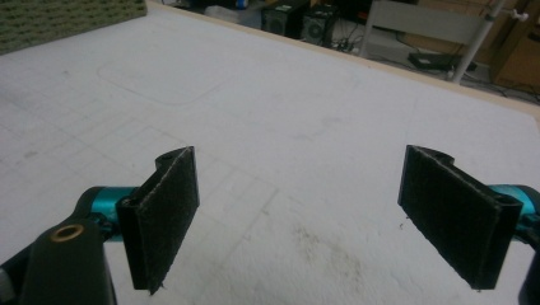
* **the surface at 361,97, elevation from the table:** 0 centimetres
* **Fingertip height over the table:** 8 centimetres
